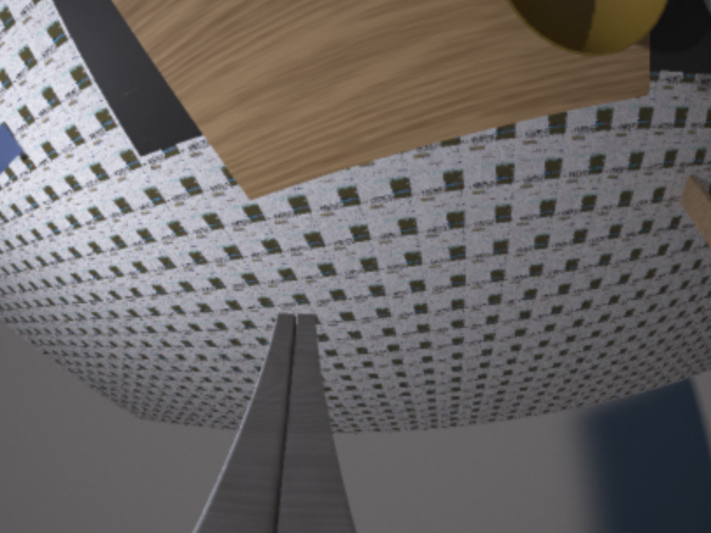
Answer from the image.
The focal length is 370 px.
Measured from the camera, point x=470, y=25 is 29 centimeters away.
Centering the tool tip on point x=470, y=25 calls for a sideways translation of 15 centimeters right.
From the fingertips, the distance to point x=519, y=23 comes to 36 centimeters.
